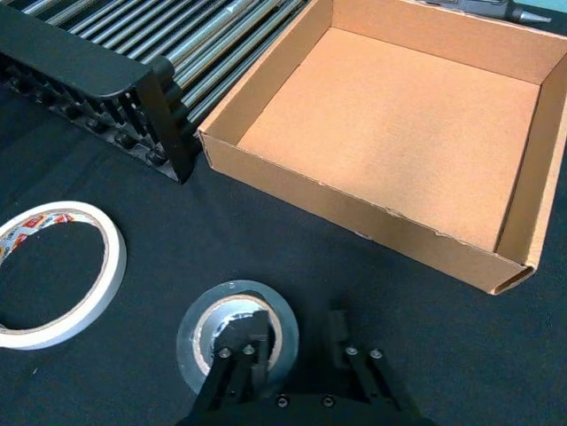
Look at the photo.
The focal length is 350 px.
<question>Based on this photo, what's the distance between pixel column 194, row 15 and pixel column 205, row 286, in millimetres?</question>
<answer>Looks like 276 millimetres.</answer>
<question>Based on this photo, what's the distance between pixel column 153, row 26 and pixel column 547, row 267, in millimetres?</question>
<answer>Looks like 371 millimetres.</answer>
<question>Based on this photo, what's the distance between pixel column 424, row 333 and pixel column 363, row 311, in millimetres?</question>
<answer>Looks like 34 millimetres.</answer>
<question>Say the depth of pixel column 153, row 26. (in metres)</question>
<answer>It's about 0.327 metres away.</answer>
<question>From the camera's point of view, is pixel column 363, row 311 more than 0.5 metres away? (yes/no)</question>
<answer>No</answer>
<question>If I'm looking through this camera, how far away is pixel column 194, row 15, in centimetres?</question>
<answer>Pixel column 194, row 15 sits about 33.9 centimetres away.</answer>
